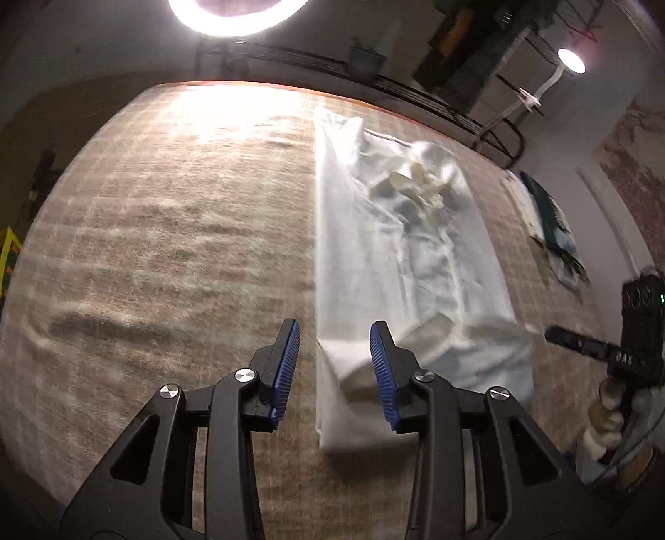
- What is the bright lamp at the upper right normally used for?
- Lighting up an area
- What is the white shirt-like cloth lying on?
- It is lying on a beige checked cloth that covers a broad, flat surface.
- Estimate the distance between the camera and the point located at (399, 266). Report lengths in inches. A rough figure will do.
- roughly 9 inches
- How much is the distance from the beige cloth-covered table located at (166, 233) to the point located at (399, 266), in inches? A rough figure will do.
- roughly 8 inches
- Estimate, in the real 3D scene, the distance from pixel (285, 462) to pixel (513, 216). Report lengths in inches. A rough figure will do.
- roughly 20 inches
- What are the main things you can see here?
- White fabric, checked beige cloth, black gripper fingers, lamps, dark folded cloth
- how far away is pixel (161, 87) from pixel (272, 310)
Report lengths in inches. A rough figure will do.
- roughly 19 inches
